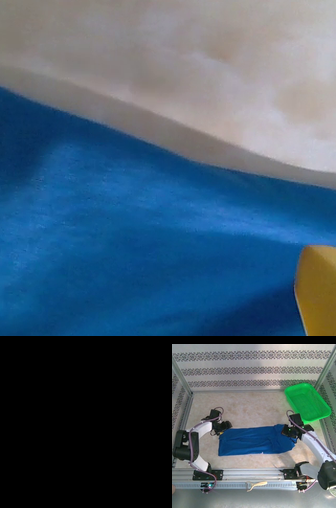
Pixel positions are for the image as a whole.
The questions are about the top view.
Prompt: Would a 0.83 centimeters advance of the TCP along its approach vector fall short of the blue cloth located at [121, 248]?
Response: Yep.

